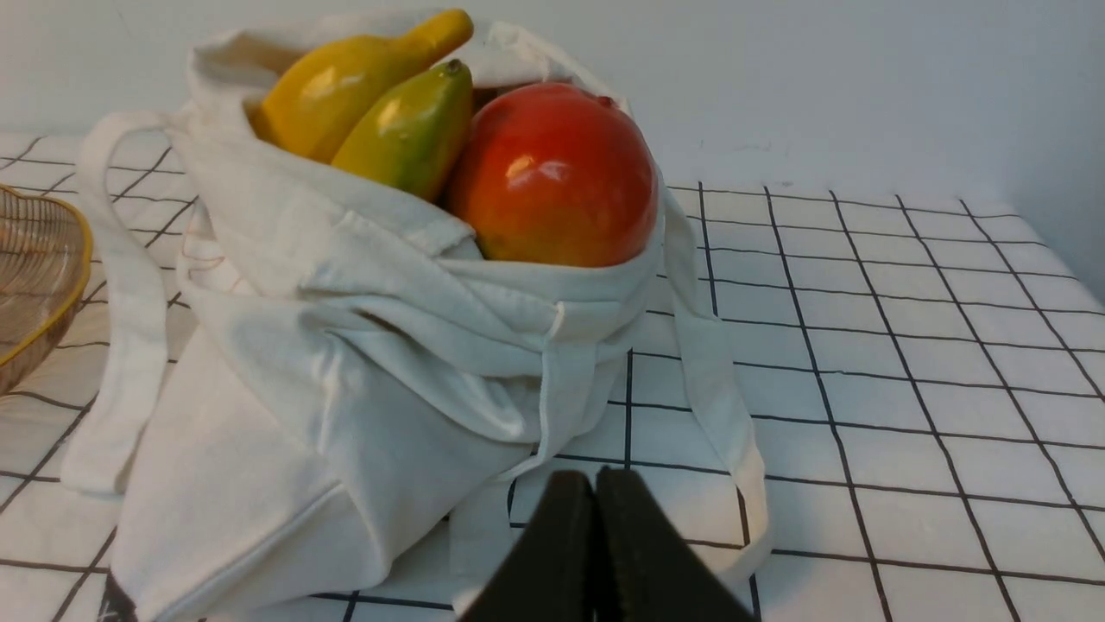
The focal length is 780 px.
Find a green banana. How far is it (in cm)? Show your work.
Position in the image: (411, 130)
Opposite edges: (376, 103), (463, 148)
Span in pixels = sqrt((463 - 376)^2 + (148 - 103)^2) = 98 px
Physical span ≈ 2.7 cm
Distance = focal length * physical span / span in pixels = 780 * 2.7 / 98 = 21.5 cm
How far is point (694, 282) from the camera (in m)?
0.408
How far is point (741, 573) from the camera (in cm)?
28.6
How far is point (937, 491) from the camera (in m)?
0.329
